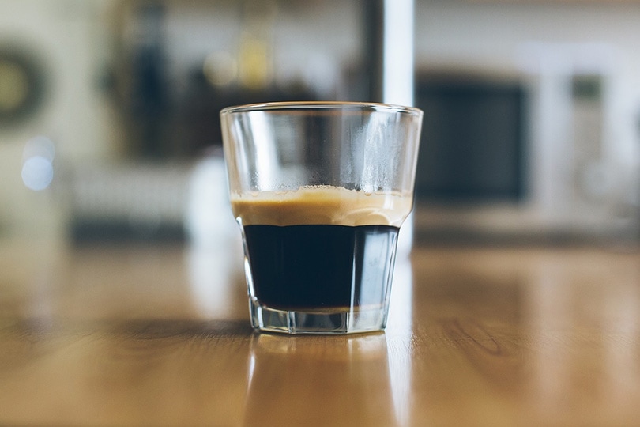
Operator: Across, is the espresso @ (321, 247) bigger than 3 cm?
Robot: yes
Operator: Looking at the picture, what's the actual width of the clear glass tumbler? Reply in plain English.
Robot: Around 6.0 cm, I'd say.
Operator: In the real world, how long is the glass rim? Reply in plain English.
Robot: Probably 6.4 cm.
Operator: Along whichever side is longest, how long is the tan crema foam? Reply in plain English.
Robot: I'd put the tan crema foam at 6.0 cm.
